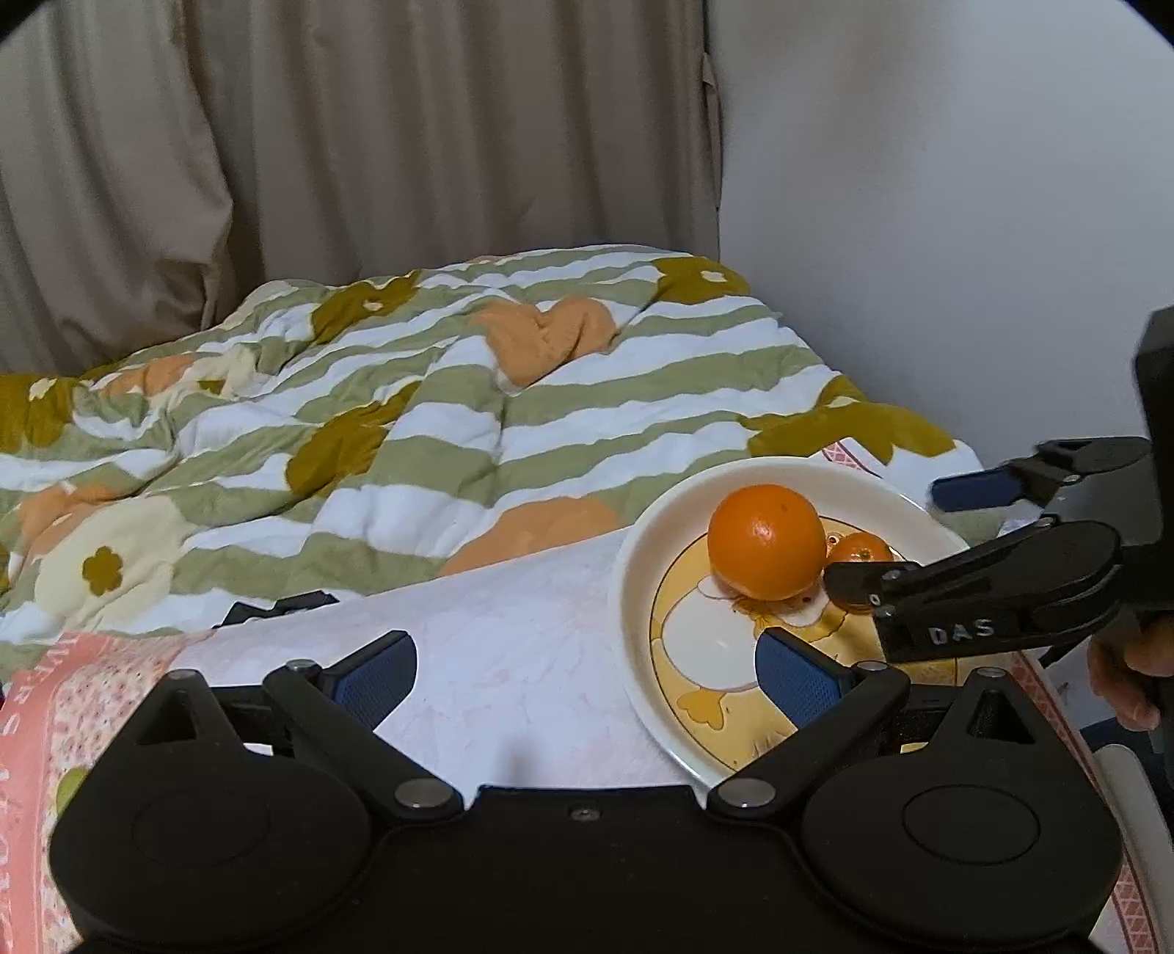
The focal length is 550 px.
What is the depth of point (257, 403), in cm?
71.7
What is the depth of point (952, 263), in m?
0.60
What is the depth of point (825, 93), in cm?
67.3
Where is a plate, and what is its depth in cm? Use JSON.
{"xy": [682, 634], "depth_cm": 25.5}
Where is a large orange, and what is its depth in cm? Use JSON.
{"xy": [768, 544], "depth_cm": 23.9}
